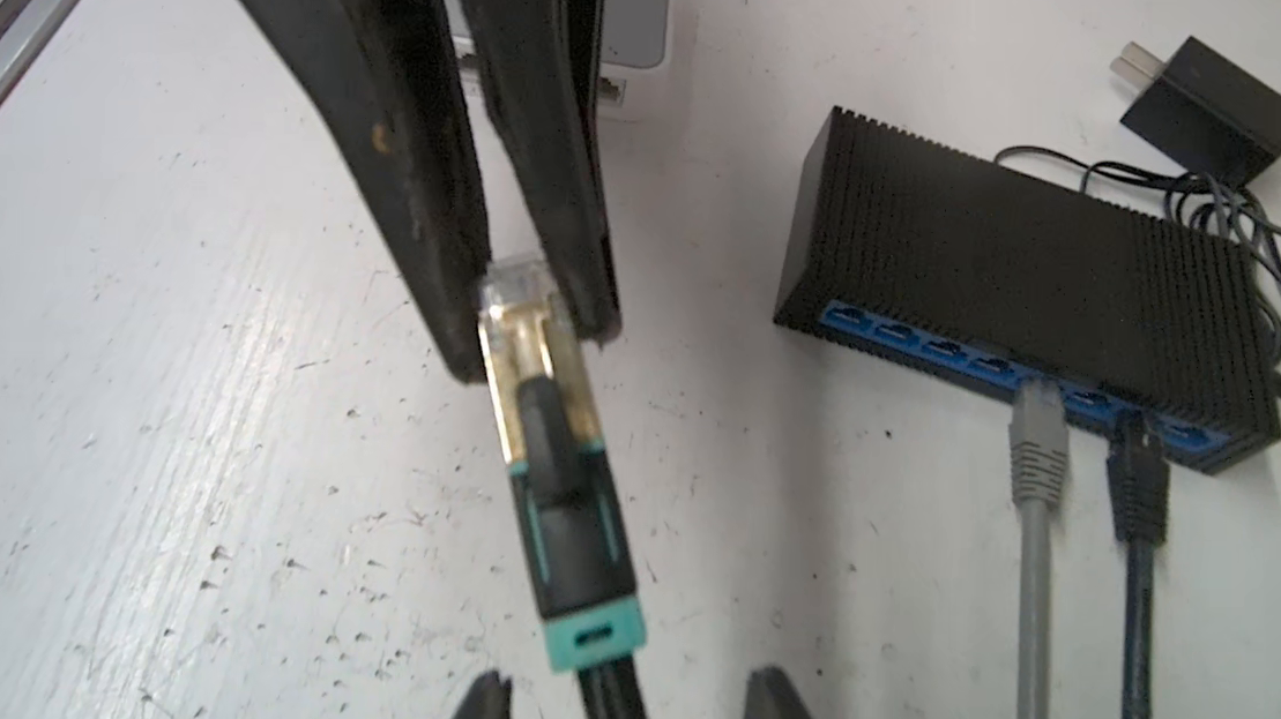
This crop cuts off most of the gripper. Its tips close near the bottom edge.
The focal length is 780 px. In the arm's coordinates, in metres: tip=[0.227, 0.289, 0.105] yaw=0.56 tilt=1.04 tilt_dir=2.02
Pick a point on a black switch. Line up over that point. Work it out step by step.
Black switch: at (1026, 277)
Going straight down, the gripper lands at: (622, 706)
Error right in the picture ≈ 0.135 m
Error up in the picture ≈ 0.112 m
Picture right, in the arm's axes = (cos(yaw), sin(yaw)) = (cos(0.56), sin(0.56)) = (0.847, 0.531)
Picture up, in the arm's axes = (-sin(yaw), cos(yaw)) = (-0.531, 0.847)
Move = error right × picture right + error up × picture up = 0.135 × (0.847, 0.531) + 0.112 × (-0.531, 0.847) = (0.055, 0.167) m
New position = tip + move = (0.227, 0.289) + (0.055, 0.167) = (0.282, 0.456) m
Length of the move = √(0.055² + 0.167²) = 0.176 m
Lined up before moving (within 0.02 m)? 0.176 ≥ 0.02, so no
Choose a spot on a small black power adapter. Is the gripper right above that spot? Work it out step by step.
Small black power adapter: at (1207, 110)
Going straight down, the gripper lands at: (622, 706)
Error right in the picture ≈ 0.233 m
Error up in the picture ≈ 0.190 m
Picture right, in the arm's axes = (cos(yaw), sin(yaw)) = (cos(0.56), sin(0.56)) = (0.847, 0.531)
Picture up, in the arm's axes = (-sin(yaw), cos(yaw)) = (-0.531, 0.847)
Move = error right × picture right + error up × picture up = 0.233 × (0.847, 0.531) + 0.190 × (-0.531, 0.847) = (0.096, 0.285) m
New position = tip + move = (0.227, 0.289) + (0.096, 0.285) = (0.323, 0.574) m
Length of the move = √(0.096² + 0.285²) = 0.301 m
Lined up (within 0.02 m)? 0.301 ≥ 0.02, so no
